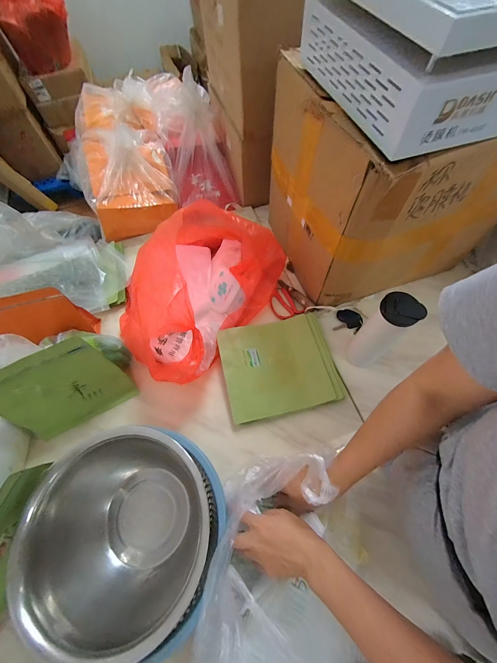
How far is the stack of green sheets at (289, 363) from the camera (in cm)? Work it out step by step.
Edge pixels: (224, 383), (333, 361)
Real span ~ 26.7 cm
Apparent span = sqrt((333 - 224)**2 + (383 - 361)**2) = 111 px
Focal length ~ 270 px
Distance from the camera = focal length * real span / apparent span = 270 * 26.7 / 111 = 64.9 cm
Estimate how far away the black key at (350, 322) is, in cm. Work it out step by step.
Edge pixels: (336, 319), (363, 319)
Real span ~ 6.9 cm
Apparent span = 363 - 336 = 27 px
Distance from the camera = focal length * real span / apparent span = 270 * 6.9 / 27 = 69.0 cm
